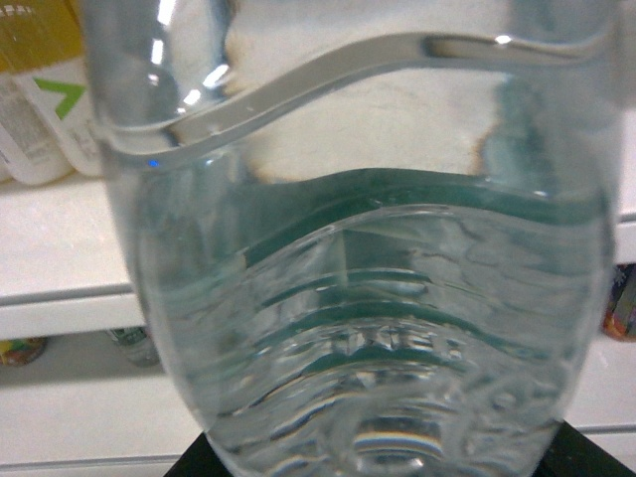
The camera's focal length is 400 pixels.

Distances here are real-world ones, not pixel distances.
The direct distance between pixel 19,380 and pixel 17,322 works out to 43.0 cm.
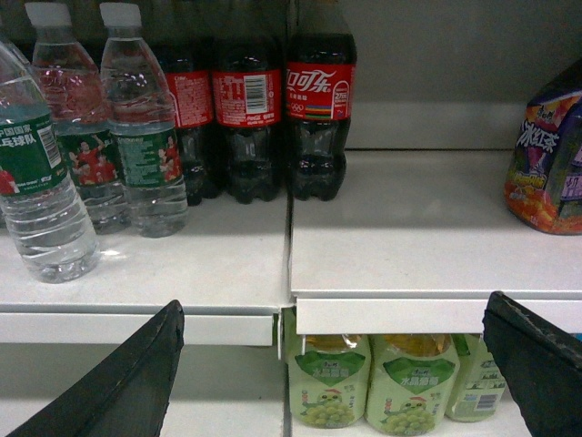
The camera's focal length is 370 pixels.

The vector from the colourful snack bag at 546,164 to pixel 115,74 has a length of 42.8 cm.
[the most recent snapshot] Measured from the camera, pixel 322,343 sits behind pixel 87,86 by 5.7 cm.
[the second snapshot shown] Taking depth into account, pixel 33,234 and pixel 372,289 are 29.0 cm apart.
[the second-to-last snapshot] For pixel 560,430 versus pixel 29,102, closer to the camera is pixel 560,430.
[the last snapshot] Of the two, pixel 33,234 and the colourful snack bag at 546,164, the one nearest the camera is pixel 33,234.
